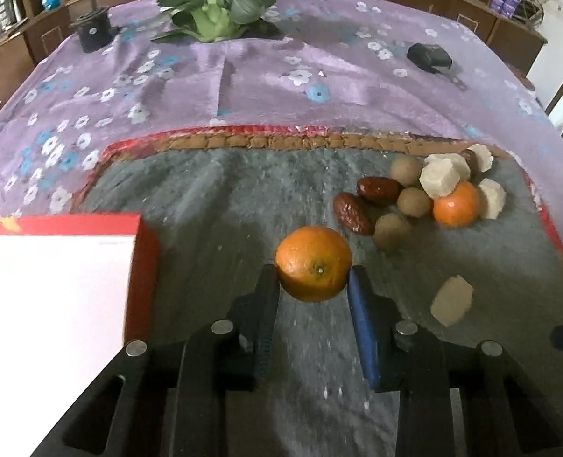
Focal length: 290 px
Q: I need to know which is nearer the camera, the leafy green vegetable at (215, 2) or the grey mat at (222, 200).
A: grey mat
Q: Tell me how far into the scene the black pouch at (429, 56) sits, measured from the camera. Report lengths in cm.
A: 27.8
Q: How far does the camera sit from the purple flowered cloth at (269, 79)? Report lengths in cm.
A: 25.6
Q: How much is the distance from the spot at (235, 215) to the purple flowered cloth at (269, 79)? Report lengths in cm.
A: 15.8
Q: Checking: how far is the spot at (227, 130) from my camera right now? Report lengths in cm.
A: 20.7
